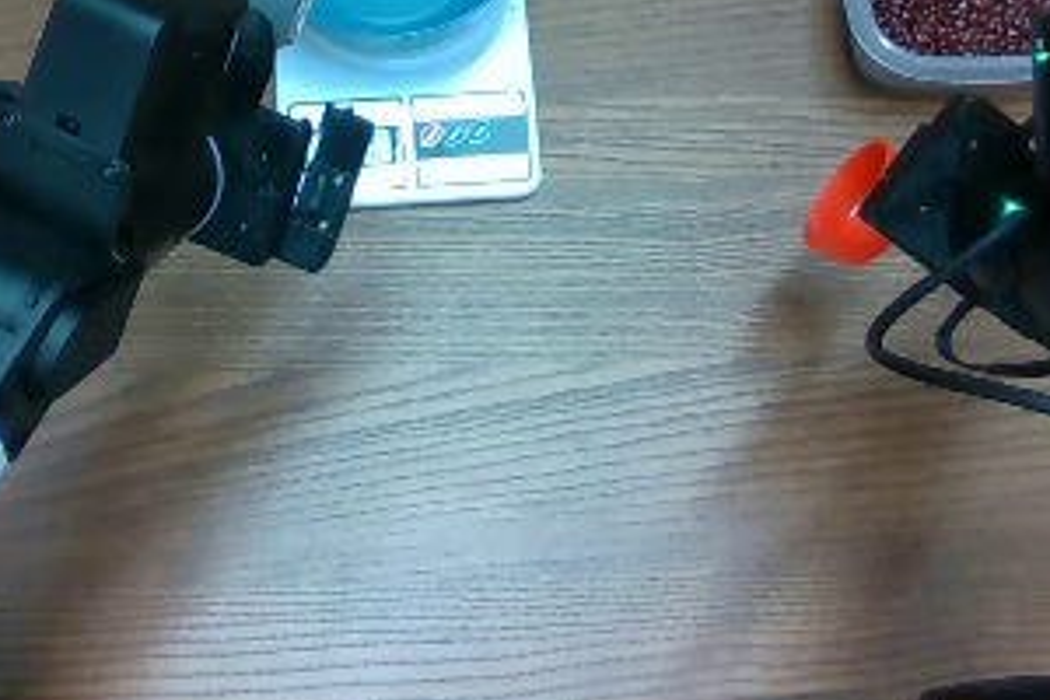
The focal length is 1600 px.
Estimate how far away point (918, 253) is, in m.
0.649
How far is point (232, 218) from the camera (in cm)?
63.8
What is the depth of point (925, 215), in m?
0.647
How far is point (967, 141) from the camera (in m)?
0.643
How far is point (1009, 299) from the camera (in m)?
0.612
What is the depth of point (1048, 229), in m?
0.577
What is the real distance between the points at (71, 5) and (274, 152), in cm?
15.0
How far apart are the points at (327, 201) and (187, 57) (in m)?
0.149
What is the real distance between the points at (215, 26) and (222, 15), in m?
0.004
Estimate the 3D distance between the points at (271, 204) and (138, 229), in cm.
10.1
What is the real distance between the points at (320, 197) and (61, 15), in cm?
18.1
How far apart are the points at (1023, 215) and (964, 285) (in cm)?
6.4
